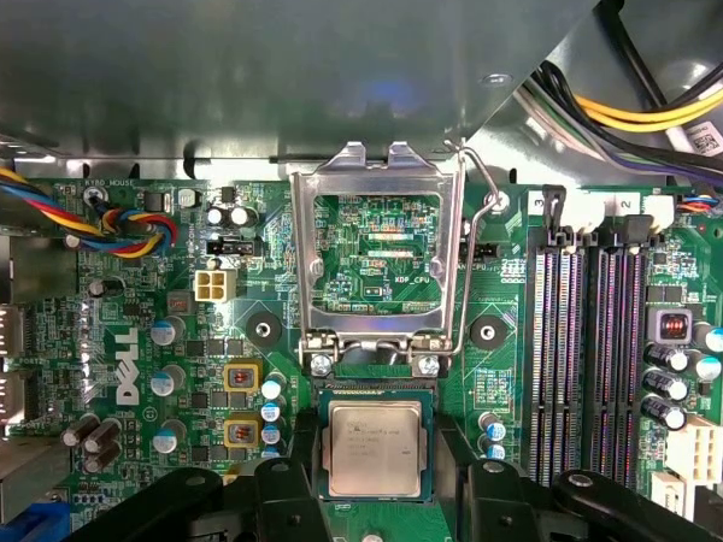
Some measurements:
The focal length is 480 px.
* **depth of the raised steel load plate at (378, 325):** 15.5 centimetres
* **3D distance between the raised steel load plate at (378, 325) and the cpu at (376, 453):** 4.1 centimetres
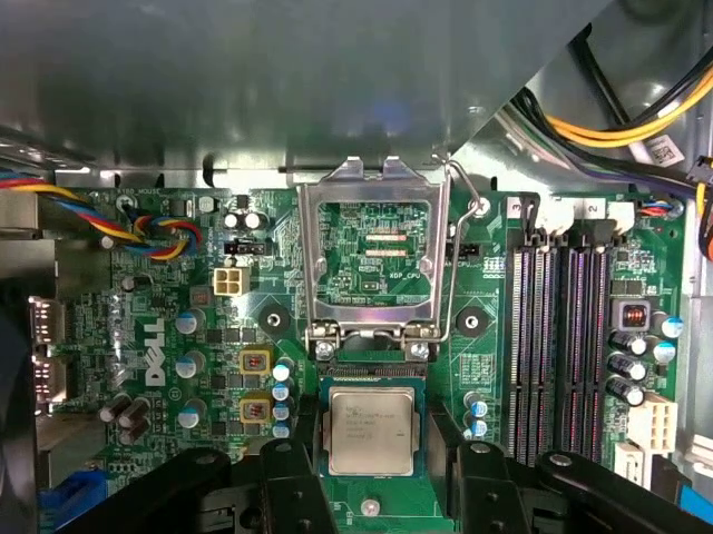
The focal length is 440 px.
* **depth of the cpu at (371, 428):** 15.7 centimetres
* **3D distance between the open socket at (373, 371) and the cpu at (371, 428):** 2.0 centimetres
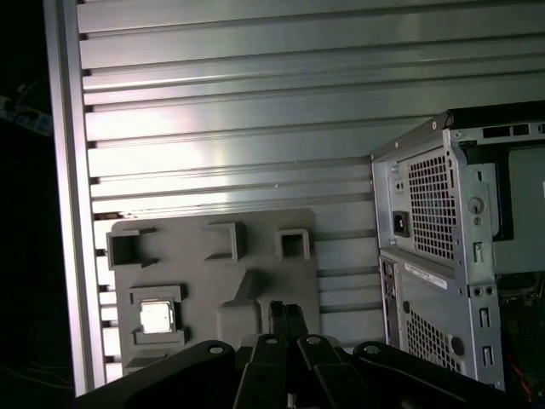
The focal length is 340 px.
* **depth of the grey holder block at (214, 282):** 36.2 centimetres
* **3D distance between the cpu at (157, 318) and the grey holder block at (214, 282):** 6.8 centimetres
